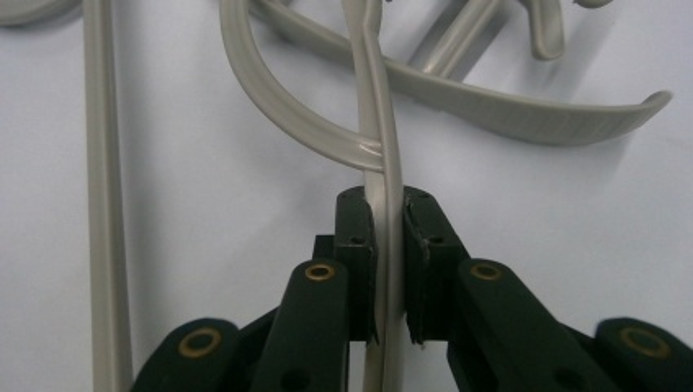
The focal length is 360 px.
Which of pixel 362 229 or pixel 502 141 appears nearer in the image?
pixel 362 229

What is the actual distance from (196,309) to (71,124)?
0.090 meters

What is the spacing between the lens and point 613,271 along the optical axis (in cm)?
11.4

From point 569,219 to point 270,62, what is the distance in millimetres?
124

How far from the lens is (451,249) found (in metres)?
0.072

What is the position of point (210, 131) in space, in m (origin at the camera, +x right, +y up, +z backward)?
(-0.052, 0.024, -0.134)

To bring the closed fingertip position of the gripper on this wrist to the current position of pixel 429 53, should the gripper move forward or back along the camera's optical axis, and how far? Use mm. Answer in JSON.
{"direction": "forward", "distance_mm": 26}

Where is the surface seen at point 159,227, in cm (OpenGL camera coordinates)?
(-6.6, -1.1, -12.4)

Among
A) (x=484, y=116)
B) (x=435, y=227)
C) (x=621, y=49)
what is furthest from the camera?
(x=621, y=49)

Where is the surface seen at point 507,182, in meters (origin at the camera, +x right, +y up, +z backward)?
(0.056, 0.005, -0.124)

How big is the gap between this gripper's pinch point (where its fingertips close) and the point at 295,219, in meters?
0.029

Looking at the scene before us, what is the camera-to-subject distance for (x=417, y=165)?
12.7cm

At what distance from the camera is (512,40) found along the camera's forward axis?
140 millimetres

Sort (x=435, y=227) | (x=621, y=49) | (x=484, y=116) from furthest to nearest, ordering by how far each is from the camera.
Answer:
(x=621, y=49) → (x=484, y=116) → (x=435, y=227)

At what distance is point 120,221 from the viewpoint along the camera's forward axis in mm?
118

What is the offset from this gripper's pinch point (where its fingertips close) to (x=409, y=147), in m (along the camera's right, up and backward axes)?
(0.013, 0.025, -0.015)

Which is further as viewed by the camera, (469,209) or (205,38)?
(205,38)

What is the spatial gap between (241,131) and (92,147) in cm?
4.8

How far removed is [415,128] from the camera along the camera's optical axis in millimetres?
131

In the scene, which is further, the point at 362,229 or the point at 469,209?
the point at 469,209

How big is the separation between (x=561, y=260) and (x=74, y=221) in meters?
0.168

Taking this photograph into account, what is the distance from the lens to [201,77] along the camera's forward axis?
0.141 meters

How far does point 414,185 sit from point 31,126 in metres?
0.149

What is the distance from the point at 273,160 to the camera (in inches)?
5.10

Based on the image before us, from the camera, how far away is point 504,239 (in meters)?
0.118

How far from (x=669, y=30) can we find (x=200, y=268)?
199mm

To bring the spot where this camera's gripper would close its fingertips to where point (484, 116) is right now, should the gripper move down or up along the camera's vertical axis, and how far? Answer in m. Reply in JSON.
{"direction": "up", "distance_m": 0.032}
